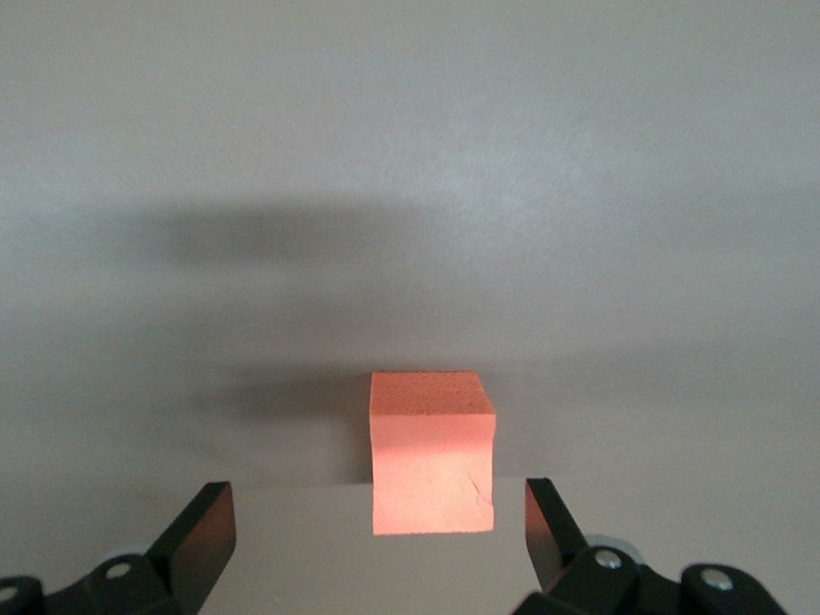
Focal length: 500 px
**Question:** Must the end effector translate rightward to align with the orange block at column 431, row 417? Return a boolean.
**Answer:** true

**Question:** How far does the arm still need to advance before the fingertips are even with the orange block at column 431, row 417? A rough figure will do.
**Answer:** about 7cm

